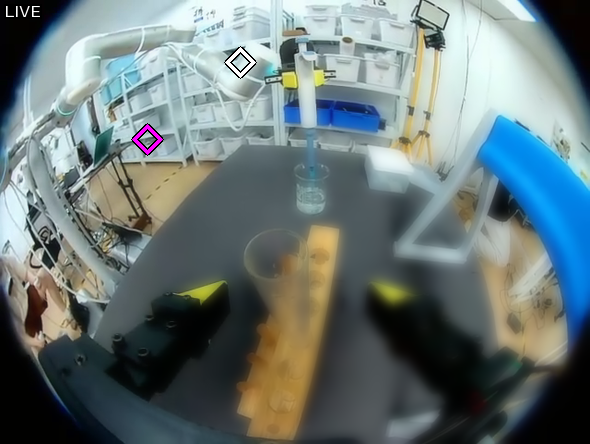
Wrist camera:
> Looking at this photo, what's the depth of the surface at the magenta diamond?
about 240 centimeters
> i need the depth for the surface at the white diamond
about 37 centimeters
